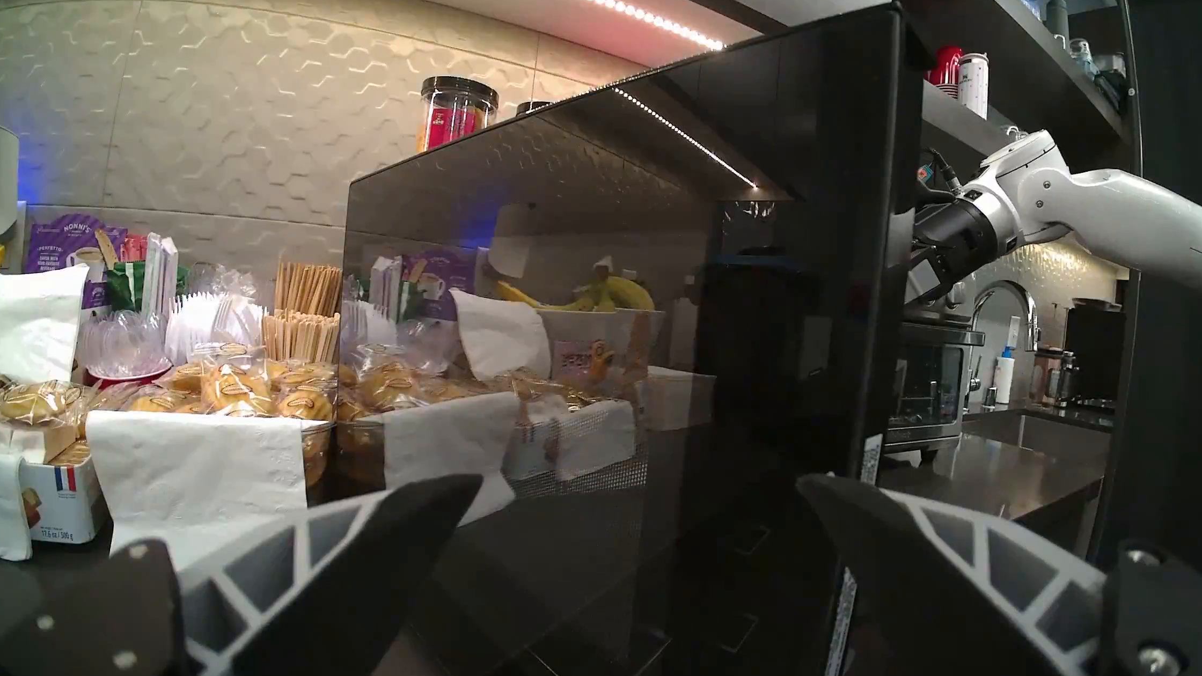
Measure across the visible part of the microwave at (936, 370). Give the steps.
Actual span ~ 22.0 cm
Endpoints: (925, 452), (944, 321)
Apparent span = sqrt((944 - 925)**2 + (452 - 321)**2) = 132 px
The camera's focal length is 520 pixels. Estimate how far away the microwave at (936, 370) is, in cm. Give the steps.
Depth = focal length * actual span / apparent span = 520 * 22.0 / 132 = 86.7 cm
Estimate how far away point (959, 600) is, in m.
0.07
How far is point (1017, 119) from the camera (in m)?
1.55
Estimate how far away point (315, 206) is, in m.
0.71
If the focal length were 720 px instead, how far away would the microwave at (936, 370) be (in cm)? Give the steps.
Depth = focal length * actual span / apparent span = 720 * 22.0 / 132 = 120.0 cm
